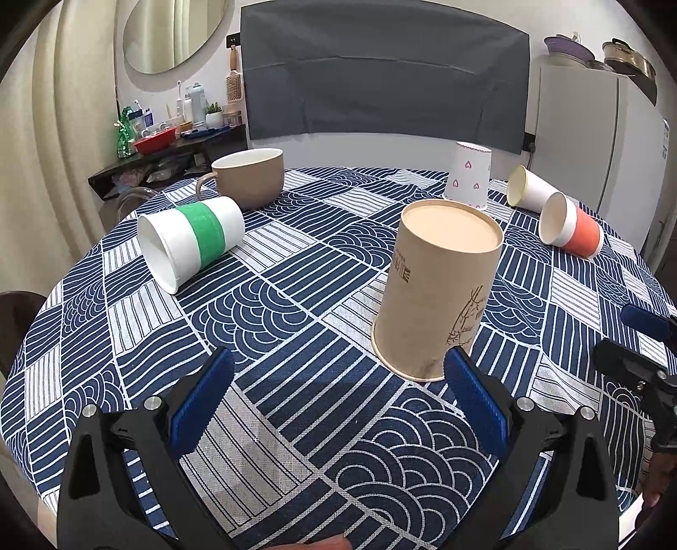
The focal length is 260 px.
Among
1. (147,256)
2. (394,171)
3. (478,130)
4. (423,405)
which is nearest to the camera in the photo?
(423,405)

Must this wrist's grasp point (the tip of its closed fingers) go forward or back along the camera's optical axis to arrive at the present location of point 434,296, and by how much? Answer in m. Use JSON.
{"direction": "back", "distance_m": 0.022}

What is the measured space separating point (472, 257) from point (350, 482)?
117 mm

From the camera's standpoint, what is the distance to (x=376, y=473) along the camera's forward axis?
100 mm

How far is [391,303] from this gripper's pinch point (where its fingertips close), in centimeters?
3.5

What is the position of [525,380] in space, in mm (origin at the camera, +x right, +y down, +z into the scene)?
(126, 70, 131)

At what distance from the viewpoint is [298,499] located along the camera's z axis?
8.9 cm

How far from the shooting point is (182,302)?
193mm

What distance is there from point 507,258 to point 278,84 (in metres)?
0.956

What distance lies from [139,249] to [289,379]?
0.888ft

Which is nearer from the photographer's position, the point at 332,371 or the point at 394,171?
the point at 332,371

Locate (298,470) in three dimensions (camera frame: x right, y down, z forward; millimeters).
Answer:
(-19, 95, 101)

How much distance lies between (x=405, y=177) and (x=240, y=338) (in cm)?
38.6

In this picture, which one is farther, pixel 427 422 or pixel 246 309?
pixel 246 309

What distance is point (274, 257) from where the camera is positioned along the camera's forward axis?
0.241m

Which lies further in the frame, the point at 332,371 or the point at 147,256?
the point at 147,256

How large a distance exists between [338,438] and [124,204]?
98.5 centimetres

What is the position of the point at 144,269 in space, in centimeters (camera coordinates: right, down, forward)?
(-21.4, -0.8, 22.9)

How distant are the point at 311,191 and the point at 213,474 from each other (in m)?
0.368

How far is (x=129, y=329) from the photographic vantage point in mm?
163

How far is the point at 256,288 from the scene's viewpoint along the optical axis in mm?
207

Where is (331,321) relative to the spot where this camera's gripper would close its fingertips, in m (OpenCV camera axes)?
(-0.004, -0.003, 0.050)

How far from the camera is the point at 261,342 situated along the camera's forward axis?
16.5cm

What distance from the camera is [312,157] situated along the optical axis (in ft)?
3.107

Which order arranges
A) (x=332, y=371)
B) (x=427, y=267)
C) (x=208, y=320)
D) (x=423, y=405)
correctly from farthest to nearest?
(x=208, y=320) → (x=332, y=371) → (x=423, y=405) → (x=427, y=267)

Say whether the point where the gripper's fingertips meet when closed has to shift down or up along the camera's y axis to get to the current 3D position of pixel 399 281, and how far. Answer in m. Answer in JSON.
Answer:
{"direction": "up", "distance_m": 0.033}

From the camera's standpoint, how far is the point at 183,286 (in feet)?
0.682
